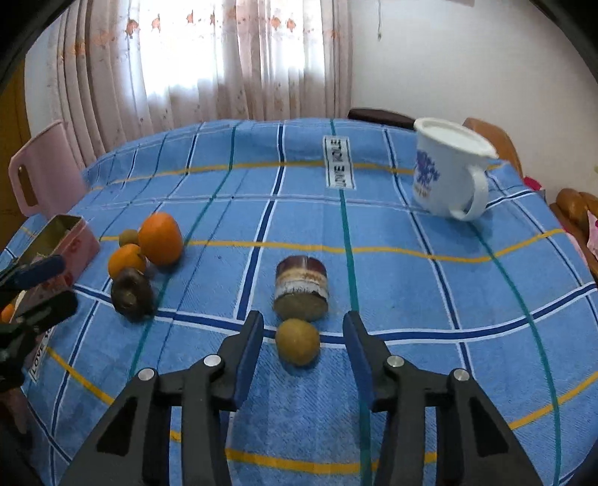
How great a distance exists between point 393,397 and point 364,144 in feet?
1.01

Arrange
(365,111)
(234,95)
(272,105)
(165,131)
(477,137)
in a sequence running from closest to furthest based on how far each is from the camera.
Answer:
(477,137), (165,131), (234,95), (272,105), (365,111)

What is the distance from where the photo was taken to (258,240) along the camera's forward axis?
0.656 feet

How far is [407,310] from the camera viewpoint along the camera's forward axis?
147 mm

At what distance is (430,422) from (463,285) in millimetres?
117

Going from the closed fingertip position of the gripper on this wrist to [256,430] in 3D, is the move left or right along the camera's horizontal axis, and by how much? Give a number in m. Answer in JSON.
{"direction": "left", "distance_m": 0.025}

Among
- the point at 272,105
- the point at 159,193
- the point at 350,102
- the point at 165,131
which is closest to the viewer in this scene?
the point at 159,193

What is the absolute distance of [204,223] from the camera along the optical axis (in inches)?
8.77

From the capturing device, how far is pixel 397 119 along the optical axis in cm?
149.5

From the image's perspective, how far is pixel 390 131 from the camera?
28.8 cm

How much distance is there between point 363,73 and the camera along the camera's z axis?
1707mm

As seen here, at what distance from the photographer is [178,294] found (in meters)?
0.16

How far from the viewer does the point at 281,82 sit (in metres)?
1.29

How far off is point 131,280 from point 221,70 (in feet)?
4.67

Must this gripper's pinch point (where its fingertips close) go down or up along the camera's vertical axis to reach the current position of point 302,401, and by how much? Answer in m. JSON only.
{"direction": "down", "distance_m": 0.042}

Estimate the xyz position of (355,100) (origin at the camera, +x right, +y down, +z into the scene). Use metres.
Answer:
(0.562, -1.649, 1.944)

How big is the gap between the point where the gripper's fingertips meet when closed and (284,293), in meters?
0.02

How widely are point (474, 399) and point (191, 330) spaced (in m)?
0.16

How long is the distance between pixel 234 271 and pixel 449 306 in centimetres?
16.9

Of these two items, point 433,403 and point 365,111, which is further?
point 365,111

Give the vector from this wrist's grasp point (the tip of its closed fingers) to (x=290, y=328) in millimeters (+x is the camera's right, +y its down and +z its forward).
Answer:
(-7, 3, -7)

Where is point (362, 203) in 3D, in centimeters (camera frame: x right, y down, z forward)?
(6.7, -6.0, 24.4)

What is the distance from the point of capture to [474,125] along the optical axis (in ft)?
2.63

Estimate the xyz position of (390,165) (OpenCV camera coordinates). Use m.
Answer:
(0.123, -0.127, 0.283)

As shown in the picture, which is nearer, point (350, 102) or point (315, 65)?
point (315, 65)

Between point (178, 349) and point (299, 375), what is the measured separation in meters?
0.08

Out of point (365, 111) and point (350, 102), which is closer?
point (365, 111)
